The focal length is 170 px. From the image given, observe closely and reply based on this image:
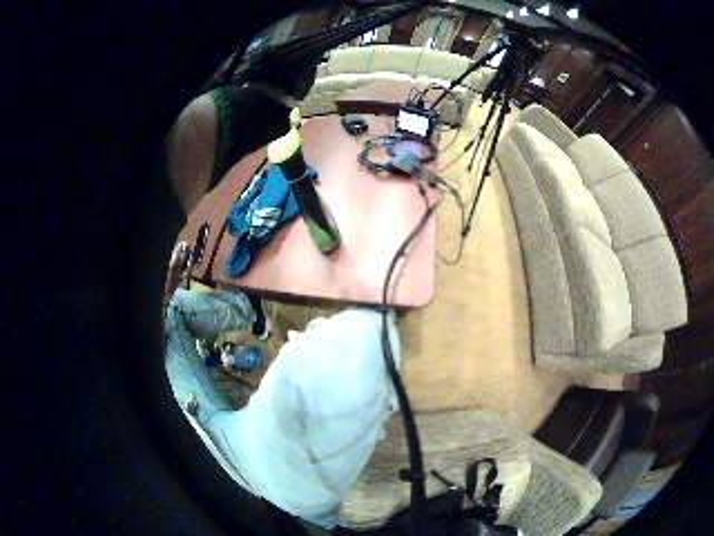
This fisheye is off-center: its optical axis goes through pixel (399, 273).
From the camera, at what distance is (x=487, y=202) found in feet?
3.508

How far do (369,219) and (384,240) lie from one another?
0.065 meters

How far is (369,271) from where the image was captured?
0.335 metres

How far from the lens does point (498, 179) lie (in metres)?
1.132

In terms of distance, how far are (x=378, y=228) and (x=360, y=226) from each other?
41 mm

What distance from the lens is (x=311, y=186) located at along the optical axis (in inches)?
8.40

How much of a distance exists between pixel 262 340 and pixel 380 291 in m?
0.908

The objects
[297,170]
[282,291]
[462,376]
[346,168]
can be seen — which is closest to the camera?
[297,170]

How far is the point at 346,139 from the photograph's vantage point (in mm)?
503

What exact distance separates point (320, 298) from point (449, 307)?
675 mm

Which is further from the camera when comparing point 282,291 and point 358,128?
point 358,128

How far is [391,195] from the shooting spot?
41.1 cm

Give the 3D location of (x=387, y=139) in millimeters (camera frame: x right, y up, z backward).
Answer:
(-45, 494, -512)

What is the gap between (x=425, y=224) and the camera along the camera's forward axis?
387 millimetres

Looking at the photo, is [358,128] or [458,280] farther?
[458,280]

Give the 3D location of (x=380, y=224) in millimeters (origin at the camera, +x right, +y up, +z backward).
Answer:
(-43, 113, -375)

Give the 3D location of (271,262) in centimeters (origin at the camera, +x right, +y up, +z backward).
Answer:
(-28.9, 2.6, -32.1)

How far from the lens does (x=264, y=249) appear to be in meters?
0.329

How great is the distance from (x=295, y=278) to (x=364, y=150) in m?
0.455

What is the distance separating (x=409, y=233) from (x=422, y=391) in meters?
0.748

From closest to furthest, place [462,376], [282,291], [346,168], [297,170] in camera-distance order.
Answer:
1. [297,170]
2. [282,291]
3. [346,168]
4. [462,376]

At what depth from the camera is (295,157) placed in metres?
0.158

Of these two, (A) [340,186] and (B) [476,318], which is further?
(B) [476,318]
